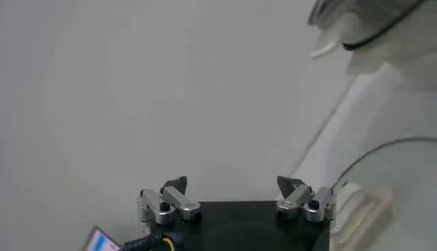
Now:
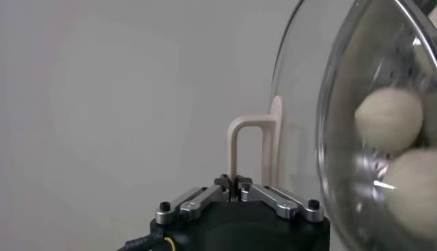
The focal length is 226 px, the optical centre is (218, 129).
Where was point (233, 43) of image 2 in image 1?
out of view
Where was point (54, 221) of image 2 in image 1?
[64, 45]
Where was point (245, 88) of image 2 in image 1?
out of view
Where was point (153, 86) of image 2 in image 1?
out of view
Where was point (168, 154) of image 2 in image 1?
[183, 19]
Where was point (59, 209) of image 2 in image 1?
[73, 35]
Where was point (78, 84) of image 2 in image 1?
out of view
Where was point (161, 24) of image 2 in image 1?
out of view
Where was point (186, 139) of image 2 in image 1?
[203, 10]
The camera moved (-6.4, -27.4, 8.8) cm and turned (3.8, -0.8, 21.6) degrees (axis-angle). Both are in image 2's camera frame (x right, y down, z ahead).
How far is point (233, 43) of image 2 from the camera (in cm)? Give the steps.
In image 1: out of view, so can't triangulate
Depth ≈ 50.9 cm
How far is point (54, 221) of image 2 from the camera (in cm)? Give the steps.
In image 1: (64, 45)
Lens distortion: small
Corrected for the turn = (64, 45) rotated by (-3.8, 0.8, -21.6) degrees = (54, 122)
Parallax in y = 122 − 221 = -99 px
Pixels from centre = 122 − 129 = -7 px
Depth = (focal length × move down − pixels from centre × move ahead) / parallax = (226 × (-27.4) − (-7) × 8.8) / (-99) = (-6192.4 − (-61.6)) / (-99) = -6130.8 / (-99) = 61.9 cm
